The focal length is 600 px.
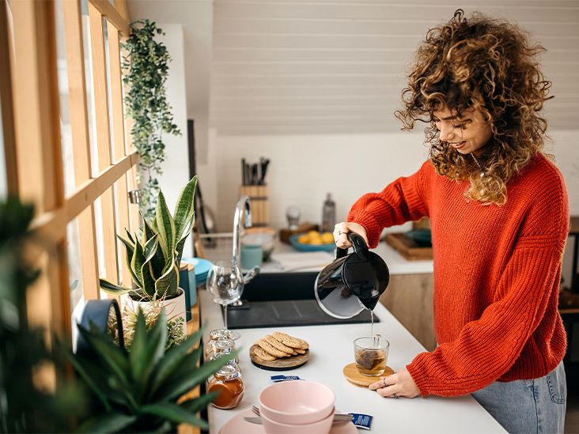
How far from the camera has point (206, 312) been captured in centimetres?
225

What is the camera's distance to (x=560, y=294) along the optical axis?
3.64 meters

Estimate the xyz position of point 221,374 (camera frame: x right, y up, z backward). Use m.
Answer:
(-0.16, -0.38, -1.45)

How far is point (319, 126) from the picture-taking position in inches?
153

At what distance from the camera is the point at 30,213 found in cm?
64

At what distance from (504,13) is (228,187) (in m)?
1.91

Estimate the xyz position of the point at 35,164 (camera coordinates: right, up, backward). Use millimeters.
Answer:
(-366, 76, -867)

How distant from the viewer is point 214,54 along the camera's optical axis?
324 centimetres

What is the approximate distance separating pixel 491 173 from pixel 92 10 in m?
1.20

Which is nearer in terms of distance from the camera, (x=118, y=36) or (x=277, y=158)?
(x=118, y=36)

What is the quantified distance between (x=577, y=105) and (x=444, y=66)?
9.30 ft

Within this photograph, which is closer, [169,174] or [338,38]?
[169,174]

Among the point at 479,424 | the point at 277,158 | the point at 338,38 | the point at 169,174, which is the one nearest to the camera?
the point at 479,424

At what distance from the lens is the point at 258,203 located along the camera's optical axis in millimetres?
3814

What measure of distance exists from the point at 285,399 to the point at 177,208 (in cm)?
78

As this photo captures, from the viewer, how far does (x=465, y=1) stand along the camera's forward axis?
3.08 meters

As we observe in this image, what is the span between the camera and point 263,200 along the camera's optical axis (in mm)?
3818

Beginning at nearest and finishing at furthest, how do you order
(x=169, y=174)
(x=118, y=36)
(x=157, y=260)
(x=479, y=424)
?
1. (x=479, y=424)
2. (x=157, y=260)
3. (x=118, y=36)
4. (x=169, y=174)

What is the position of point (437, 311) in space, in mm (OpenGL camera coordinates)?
(448, -287, -1821)

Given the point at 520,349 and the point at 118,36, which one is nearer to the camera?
the point at 520,349

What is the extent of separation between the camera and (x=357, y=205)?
6.83ft

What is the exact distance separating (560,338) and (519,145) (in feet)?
1.77

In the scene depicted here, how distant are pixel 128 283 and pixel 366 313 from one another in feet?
2.83
